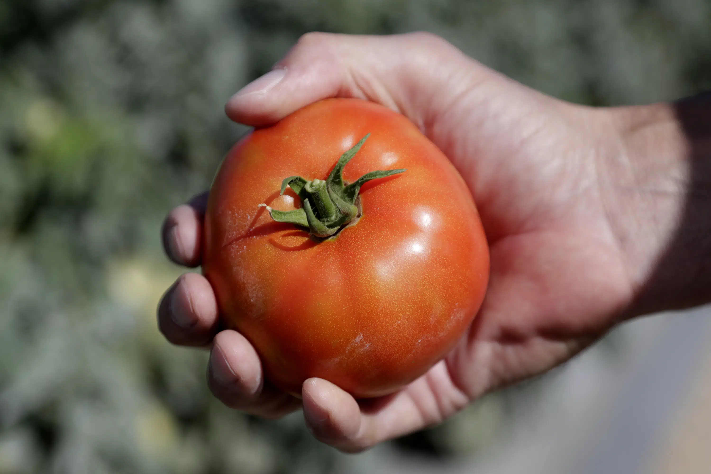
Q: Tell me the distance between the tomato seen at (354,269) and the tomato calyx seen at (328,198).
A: 2.2 centimeters
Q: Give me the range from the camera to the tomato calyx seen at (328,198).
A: 28.2 centimeters
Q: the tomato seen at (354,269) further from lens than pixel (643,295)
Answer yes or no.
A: No
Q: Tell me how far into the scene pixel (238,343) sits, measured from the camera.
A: 29.8 centimeters
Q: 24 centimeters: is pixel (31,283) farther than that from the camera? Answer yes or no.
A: Yes
